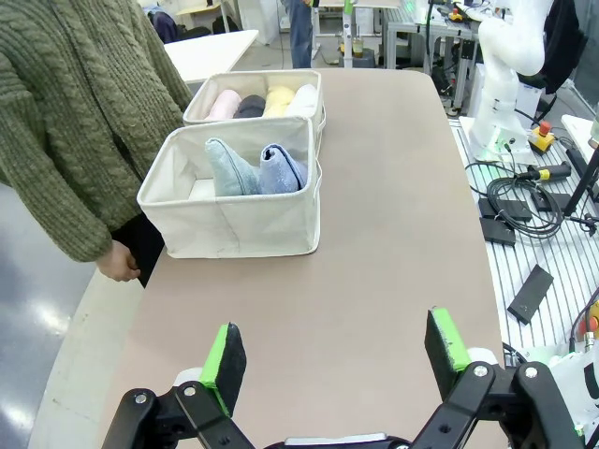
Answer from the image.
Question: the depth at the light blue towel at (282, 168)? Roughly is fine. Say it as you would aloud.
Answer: Nineteen inches.

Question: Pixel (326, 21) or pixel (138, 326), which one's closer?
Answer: Pixel (138, 326).

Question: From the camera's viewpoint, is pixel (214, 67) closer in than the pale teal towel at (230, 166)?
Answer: No.

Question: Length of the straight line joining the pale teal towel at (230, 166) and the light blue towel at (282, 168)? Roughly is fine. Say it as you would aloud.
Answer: Three inches.

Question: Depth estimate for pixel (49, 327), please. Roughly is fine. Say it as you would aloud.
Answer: Fifty-nine inches.

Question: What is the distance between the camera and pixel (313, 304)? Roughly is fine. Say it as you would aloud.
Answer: Twenty inches.

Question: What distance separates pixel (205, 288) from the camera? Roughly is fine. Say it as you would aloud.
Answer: Twenty-two inches.

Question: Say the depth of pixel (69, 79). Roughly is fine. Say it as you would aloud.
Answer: Eighteen inches.

